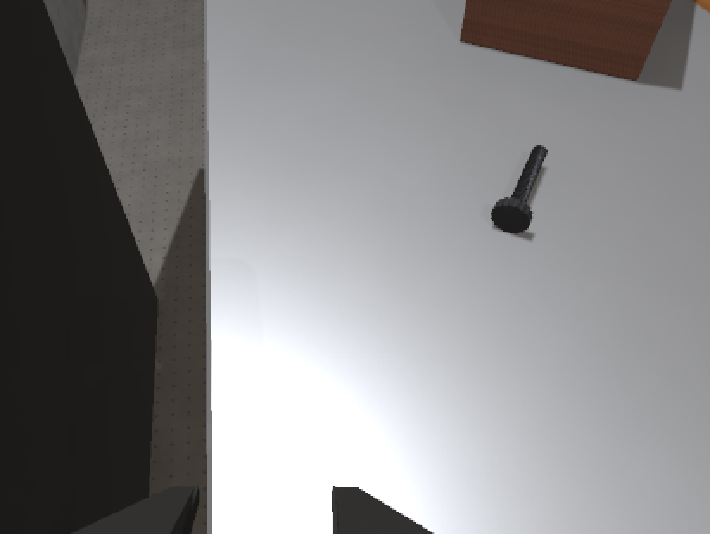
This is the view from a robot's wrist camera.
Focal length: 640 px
[request] At what distance from the camera does the bolt @ [515, 208] appear (inches)? Reply in plain English.
[reply] Estimated at 9.0 in.
[request] Estimate the camera's range to the spot at pixel [621, 56]. In inches, please. Reply in plain English.
[reply] The depth is 11.5 in.
[request] Say the depth of the spot at pixel [83, 374]. In inches, please. Reply in plain English.
[reply] Somewhere near 30.5 in.
